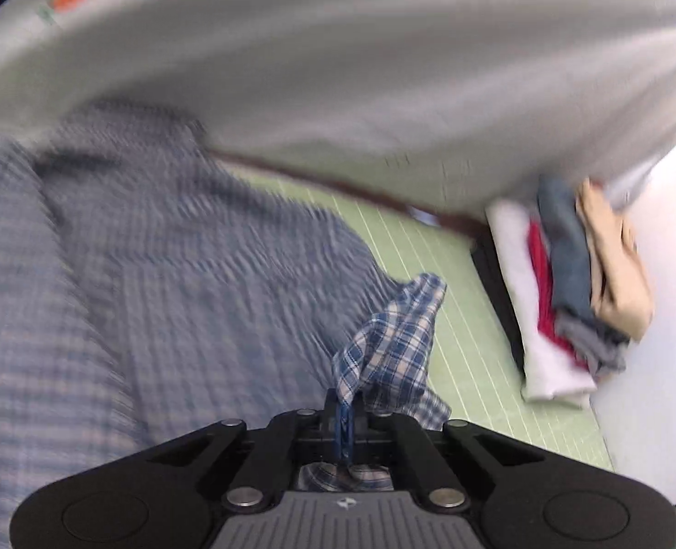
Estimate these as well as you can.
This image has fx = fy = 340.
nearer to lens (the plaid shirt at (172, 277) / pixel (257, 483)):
pixel (257, 483)
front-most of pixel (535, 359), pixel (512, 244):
pixel (535, 359)
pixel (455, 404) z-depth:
30.3 centimeters
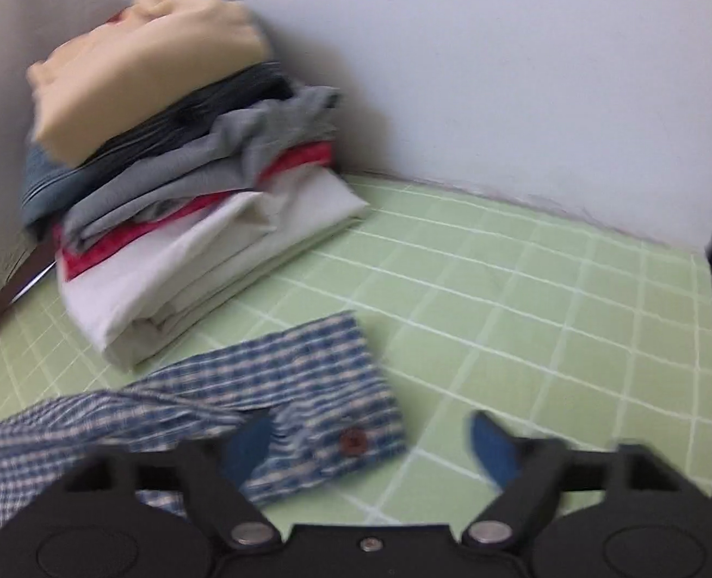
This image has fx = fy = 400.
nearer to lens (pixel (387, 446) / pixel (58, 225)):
pixel (387, 446)
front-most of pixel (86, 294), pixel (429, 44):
pixel (86, 294)
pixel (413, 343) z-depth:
24.1 centimeters
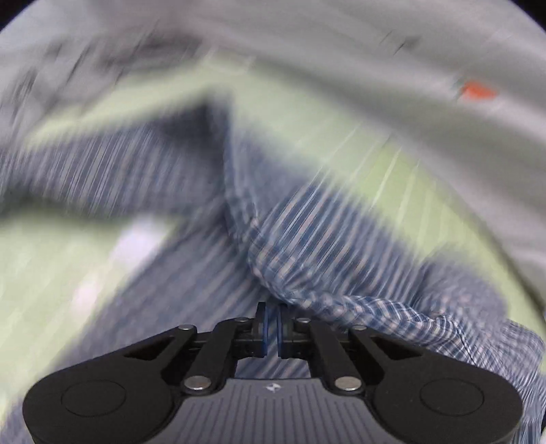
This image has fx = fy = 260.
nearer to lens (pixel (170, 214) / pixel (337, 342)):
pixel (337, 342)
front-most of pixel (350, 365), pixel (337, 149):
pixel (350, 365)
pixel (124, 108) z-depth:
25.1 centimeters
